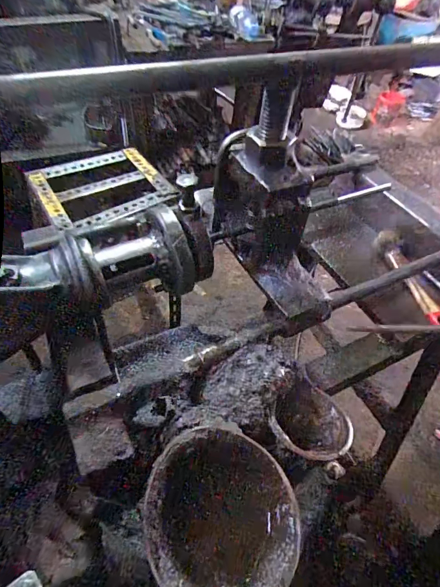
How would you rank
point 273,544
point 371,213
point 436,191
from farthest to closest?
point 436,191
point 371,213
point 273,544

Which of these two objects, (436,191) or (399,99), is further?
(399,99)

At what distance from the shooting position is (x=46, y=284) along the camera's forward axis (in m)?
0.294

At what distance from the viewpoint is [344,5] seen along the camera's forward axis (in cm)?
127.7

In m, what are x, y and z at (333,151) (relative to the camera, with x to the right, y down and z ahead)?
(0.582, -0.729, 1.861)

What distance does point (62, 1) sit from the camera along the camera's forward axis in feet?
3.719

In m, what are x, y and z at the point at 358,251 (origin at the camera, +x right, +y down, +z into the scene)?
(0.203, -0.062, 0.531)

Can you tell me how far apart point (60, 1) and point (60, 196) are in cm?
84.4

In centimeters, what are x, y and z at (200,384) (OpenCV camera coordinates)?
(-1.7, 8.2, 32.5)

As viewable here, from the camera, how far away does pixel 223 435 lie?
11.74 inches

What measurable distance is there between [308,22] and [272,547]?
59.85 inches

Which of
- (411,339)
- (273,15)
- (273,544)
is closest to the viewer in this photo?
(273,544)

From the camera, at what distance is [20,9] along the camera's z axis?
1.157 m

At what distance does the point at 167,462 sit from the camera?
1.041 feet

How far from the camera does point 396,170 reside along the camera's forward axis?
1.927 metres

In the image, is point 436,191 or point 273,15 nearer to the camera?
point 273,15

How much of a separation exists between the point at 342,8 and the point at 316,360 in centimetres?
140.1

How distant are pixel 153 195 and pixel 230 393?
0.511 meters

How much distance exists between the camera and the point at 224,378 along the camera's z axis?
1.074ft

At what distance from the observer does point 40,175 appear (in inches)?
30.40

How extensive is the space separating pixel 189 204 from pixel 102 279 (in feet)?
0.344

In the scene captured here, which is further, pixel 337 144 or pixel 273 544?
pixel 337 144

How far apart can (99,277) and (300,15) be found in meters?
1.370
